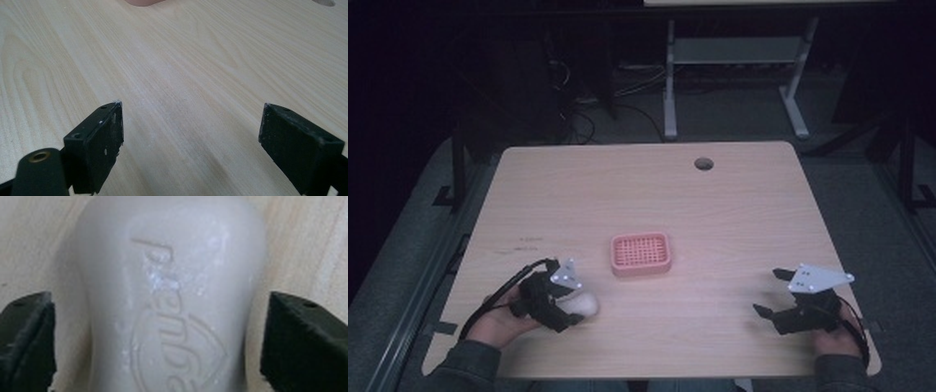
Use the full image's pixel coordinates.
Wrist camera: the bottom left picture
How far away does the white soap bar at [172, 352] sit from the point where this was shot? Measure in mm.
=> 94
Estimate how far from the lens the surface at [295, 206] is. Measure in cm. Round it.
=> 13
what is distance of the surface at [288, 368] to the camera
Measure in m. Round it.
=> 0.09
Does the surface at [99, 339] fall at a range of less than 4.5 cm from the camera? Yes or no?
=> no
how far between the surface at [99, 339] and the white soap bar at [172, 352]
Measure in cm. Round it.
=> 2
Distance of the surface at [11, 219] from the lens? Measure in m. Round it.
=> 0.13
